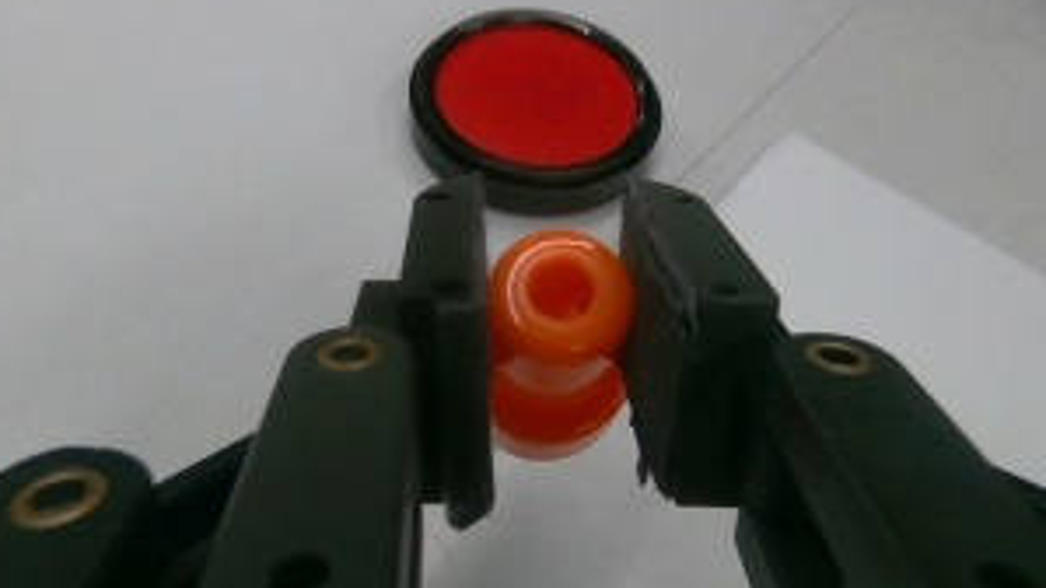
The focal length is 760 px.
> Say how far the red disc @ 540,96 is from the orange knob @ 557,281. Give it in centimeters. No need to be exact. Format: JSON
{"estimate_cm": 11}
> Need depth of the orange knob @ 557,281 from the camera. Give it in centimeters. No need to be exact. Format: JSON
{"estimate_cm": 11}
> Width of the red disc @ 540,96 greater than 4cm? Format: JSON
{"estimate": true}
